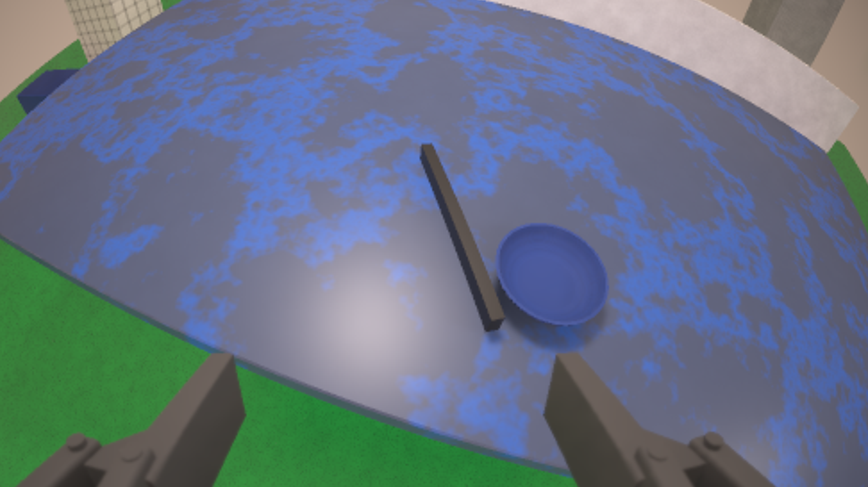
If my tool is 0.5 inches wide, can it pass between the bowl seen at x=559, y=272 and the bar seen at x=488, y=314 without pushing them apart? No.
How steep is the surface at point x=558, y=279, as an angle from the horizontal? 0°.
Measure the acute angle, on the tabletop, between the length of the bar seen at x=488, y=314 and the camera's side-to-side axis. 74°.
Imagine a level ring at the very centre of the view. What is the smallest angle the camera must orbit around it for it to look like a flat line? 51°.
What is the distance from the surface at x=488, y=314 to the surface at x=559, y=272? 3.9 inches.
